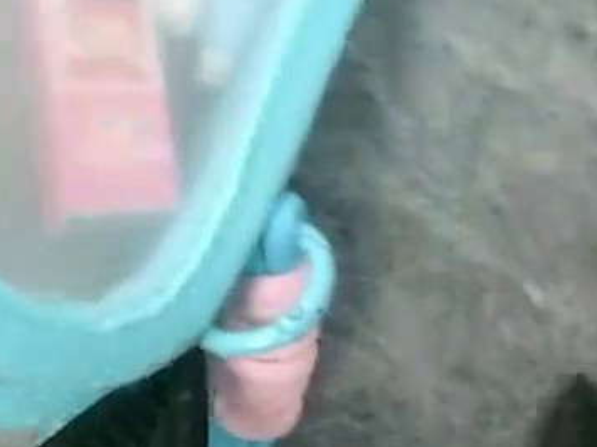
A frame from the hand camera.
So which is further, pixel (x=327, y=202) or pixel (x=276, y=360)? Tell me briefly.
Pixel (x=327, y=202) sits farther back.

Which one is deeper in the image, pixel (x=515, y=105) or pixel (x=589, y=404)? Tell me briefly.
Pixel (x=515, y=105) is farther.

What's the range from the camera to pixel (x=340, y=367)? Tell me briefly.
Its depth is about 14 centimeters.

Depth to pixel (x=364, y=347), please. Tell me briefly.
The depth is 14 centimeters.

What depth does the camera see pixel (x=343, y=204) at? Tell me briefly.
About 14 centimeters.

